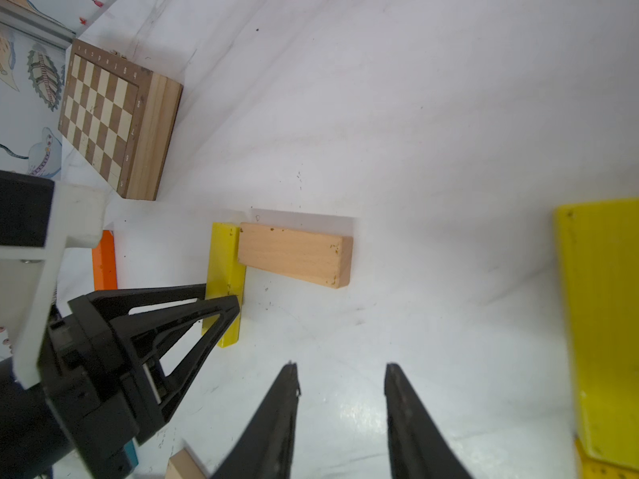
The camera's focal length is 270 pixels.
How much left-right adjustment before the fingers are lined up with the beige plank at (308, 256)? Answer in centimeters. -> 2.0 cm to the left to line up with the beige plank at (308, 256).
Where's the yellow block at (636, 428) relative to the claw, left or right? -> For the yellow block at (636, 428), it's right.
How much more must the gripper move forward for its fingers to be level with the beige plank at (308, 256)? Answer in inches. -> 3.1 in ahead.
